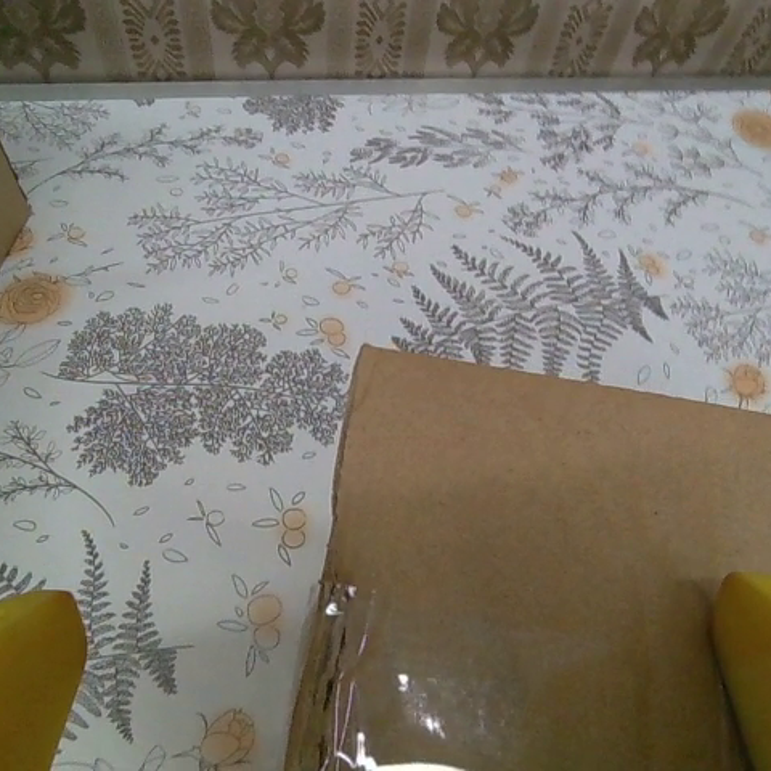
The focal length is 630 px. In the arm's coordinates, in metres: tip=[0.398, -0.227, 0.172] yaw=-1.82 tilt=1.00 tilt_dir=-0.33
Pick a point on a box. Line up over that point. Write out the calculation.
Box: pixel (542, 530)
Spot straight below the gripper: (393, 615)
Offset right in the picture ≈ 0.023 m
Offset up in the picture ≈ 0.013 m
Picture right, in the arm's axes = (cos(yaw), sin(yaw)) = (cos(-1.82), sin(-1.82)) = (-0.247, -0.969)
Picture up, in the arm's axes = (-sin(yaw), cos(yaw)) = (0.969, -0.247)
Move = offset right × picture right + offset up × picture up = 0.023 × (-0.247, -0.969) + 0.013 × (0.969, -0.247) = (0.007, -0.025) m
New position = tip + move = (0.398, -0.227) + (0.007, -0.025) = (0.405, -0.252) m
Length of the move = √(0.007² + (-0.025)²) = 0.026 m
Lined up to begin with (within 0.02 m)? 0.026 ≥ 0.02, so no
